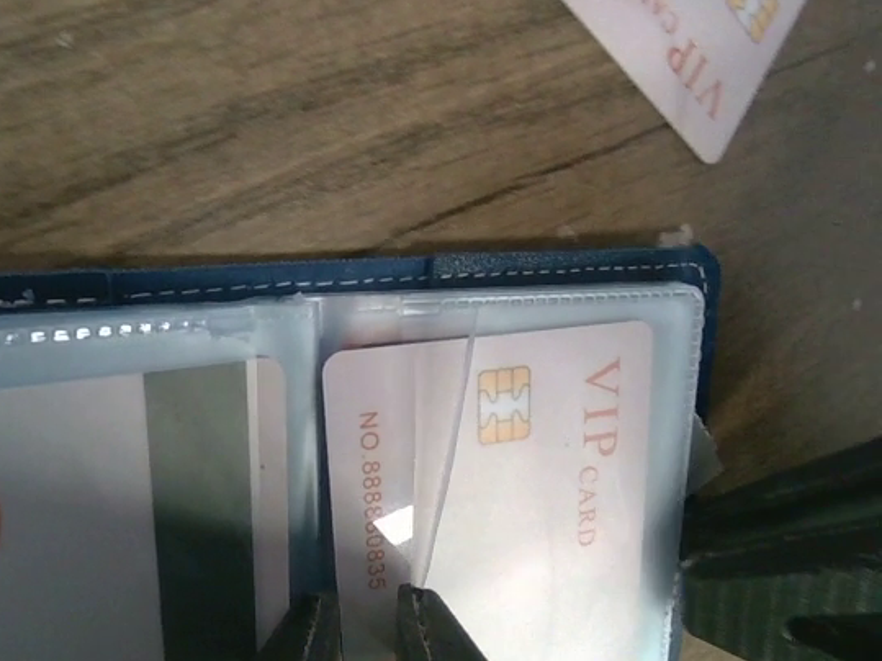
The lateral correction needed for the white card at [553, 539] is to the right.
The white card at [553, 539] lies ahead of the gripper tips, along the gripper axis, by 11 mm.
